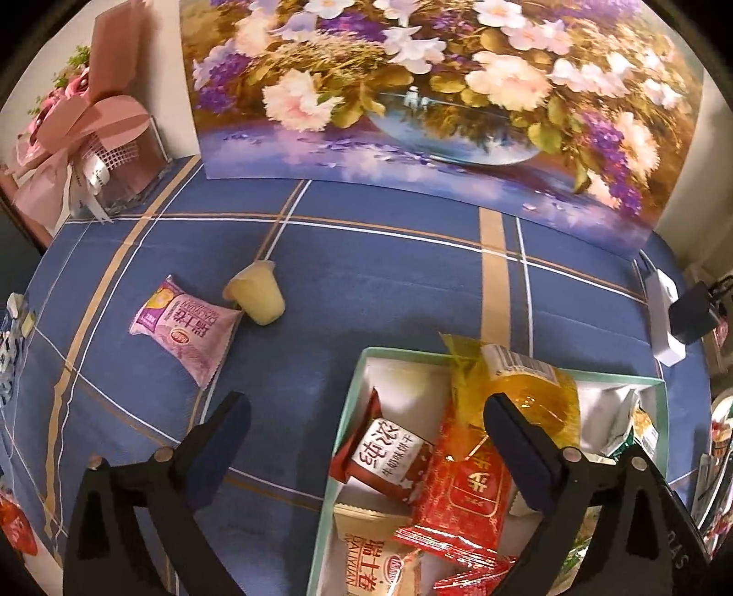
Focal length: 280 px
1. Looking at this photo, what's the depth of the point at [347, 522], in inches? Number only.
5.1
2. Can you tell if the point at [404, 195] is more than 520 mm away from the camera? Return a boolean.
False
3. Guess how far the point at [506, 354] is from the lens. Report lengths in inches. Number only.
5.4
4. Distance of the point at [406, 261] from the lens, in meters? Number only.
0.237
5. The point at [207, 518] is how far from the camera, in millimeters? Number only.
141
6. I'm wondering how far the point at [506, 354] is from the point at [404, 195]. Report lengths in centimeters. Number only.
20.8
